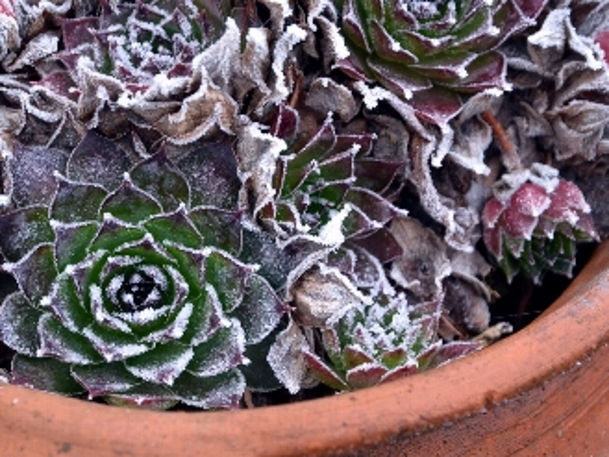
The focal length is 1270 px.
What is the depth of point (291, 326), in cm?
33.6
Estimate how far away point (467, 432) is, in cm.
31.3
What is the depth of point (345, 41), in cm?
35.5
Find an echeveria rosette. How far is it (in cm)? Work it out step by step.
Position in the image: (132, 278)
Endpoints: (13, 167), (243, 382)
Span in the image = sqrt((243 - 13)**2 + (382 - 167)**2) = 315 px
Real span ~ 8.0 cm
Depth = focal length * real span / span in the image = 1270 * 8.0 / 315 = 32.3 cm
